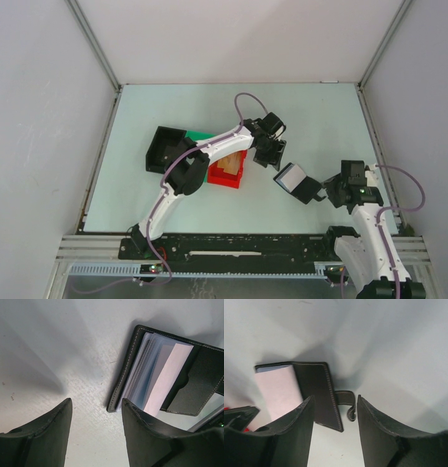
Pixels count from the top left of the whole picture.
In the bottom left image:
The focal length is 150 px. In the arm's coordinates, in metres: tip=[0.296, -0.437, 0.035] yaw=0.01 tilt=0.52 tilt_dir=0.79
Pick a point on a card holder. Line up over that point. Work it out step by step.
Card holder: pixel (210, 377)
Going straight down, the gripper lands at: (89, 391)
Offset right in the picture ≈ 0.162 m
Offset up in the picture ≈ -0.004 m
Picture right, in the arm's axes = (cos(yaw), sin(yaw)) = (cos(0.01), sin(0.01)) = (1.000, 0.010)
Picture up, in the arm's axes = (-sin(yaw), cos(yaw)) = (-0.010, 1.000)
Move = offset right * picture right + offset up * picture up = 0.162 * (1.000, 0.010) + (-0.004) * (-0.010, 1.000) = (0.162, -0.002) m
Goal = tip + move = (0.296, -0.437) + (0.162, -0.002) = (0.458, -0.439) m
Distance to move = sqrt(0.162^2 + (-0.002)^2) = 0.162 m
Lined up to begin with (within 0.02 m)? 0.162 >= 0.02, so no
